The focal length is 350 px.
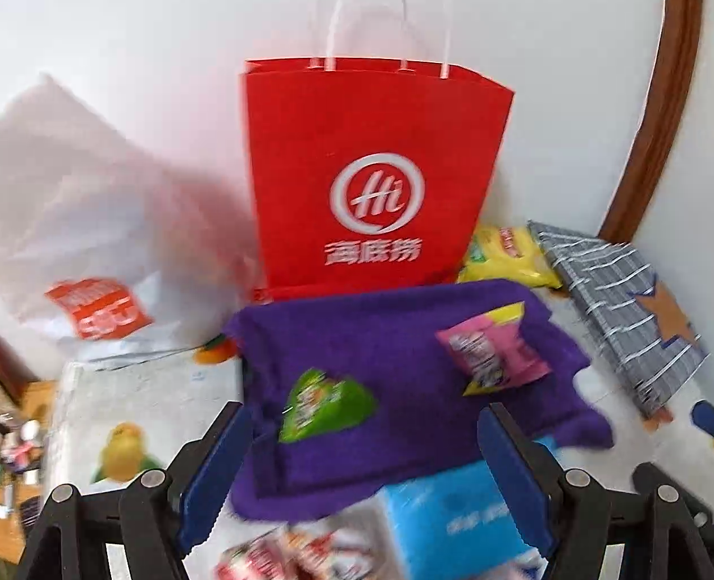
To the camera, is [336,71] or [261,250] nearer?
[336,71]

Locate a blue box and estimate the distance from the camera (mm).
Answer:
(451,523), 194 mm

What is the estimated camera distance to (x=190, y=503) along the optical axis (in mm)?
62

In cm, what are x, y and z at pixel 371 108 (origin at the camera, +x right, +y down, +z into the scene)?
(1.0, -14.5, 25.0)

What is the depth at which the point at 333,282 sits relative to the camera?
37.5 centimetres

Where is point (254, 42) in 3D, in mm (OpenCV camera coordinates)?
(-107, -260, 284)

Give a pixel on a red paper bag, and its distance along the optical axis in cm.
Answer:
[371, 177], 29.6 cm

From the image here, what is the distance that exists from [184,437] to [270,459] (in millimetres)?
97

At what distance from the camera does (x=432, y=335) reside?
1.270ft

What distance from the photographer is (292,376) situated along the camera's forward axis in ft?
1.11

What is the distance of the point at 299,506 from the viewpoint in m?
0.22

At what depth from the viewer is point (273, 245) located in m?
0.33

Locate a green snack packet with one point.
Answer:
[323,403]

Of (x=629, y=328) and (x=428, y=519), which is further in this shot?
(x=629, y=328)

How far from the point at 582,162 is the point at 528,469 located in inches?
24.05

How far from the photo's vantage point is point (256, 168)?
0.873 feet

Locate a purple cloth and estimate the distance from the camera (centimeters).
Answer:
(400, 330), 38.9 centimeters

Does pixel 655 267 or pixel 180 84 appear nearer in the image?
pixel 180 84

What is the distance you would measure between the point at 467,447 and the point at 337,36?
1.436 ft

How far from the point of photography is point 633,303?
44.4 cm

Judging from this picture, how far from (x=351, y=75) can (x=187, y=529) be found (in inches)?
10.85
